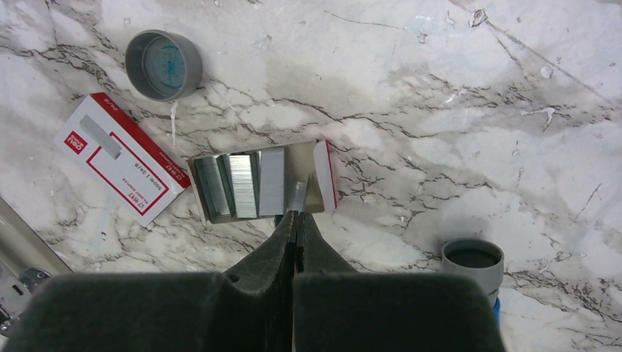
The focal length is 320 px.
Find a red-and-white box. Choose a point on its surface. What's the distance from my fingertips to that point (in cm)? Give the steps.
Where the fingertips would meet: pixel (301, 218), depth: about 14.9 cm
Red-and-white box: pixel (102, 139), depth: about 17.1 cm
Forward = object depth - fingertip depth = 17.1 - 14.9 = 2.2 cm
Right of the fingertips: about -10.9 cm
Down from the fingertips: about -4.0 cm
Distance = sqrt(forward^2 + right^2 + down^2) = sqrt(2.2^2 + (-10.9)^2 + (-4.0)^2) = 11.8 cm
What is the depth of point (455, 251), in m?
0.170
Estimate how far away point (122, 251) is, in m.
0.207
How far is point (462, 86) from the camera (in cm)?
15.3
